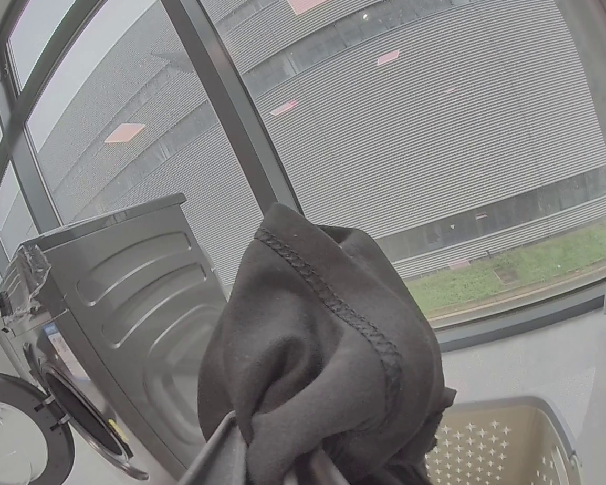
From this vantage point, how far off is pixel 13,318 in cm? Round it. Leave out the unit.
34
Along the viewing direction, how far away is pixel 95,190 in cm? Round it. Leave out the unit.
117
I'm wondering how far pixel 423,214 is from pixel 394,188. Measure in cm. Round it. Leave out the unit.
12
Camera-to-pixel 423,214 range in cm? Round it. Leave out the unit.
86
